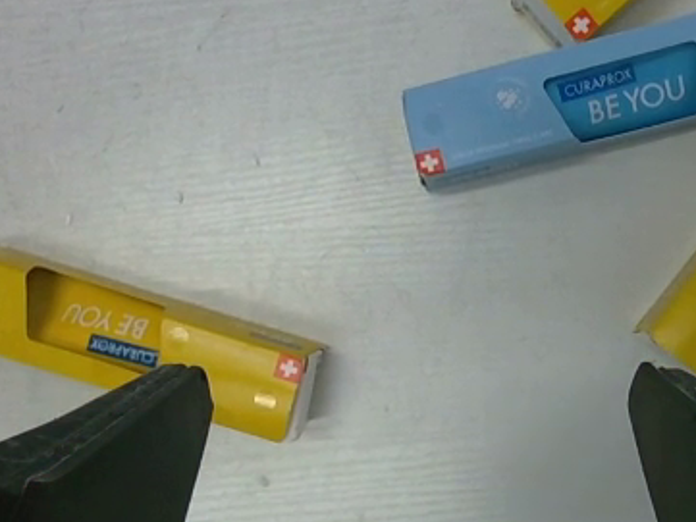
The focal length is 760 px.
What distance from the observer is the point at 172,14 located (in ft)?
1.162

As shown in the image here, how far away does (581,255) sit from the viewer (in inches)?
12.50

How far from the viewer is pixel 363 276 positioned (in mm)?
334

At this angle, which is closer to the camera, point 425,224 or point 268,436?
point 268,436

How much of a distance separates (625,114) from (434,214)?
0.089m

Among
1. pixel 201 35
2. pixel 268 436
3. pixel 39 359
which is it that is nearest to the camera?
pixel 268 436

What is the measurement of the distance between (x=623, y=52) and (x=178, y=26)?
197 millimetres

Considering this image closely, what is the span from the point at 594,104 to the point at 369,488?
18.7 cm

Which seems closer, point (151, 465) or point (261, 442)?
point (151, 465)

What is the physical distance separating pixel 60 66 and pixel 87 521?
11.98 inches

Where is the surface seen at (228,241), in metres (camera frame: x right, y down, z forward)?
(-0.052, -0.008, 0.345)

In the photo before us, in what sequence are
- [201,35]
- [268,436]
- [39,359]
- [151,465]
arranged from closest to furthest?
[151,465] < [268,436] < [39,359] < [201,35]

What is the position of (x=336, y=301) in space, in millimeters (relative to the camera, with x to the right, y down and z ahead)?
(-4, 18, 336)

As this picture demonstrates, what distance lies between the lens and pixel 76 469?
99mm

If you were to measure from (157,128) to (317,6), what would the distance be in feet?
0.297

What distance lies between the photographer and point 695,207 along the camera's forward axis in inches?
12.18

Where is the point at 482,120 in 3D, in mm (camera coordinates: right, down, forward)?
(53, -55, 294)

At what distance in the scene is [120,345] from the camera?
1.060ft

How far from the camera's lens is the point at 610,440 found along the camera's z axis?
1.025 feet

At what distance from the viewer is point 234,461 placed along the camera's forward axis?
34.1cm

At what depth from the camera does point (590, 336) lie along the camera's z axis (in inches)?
12.42

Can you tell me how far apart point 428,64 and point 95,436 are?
261 mm
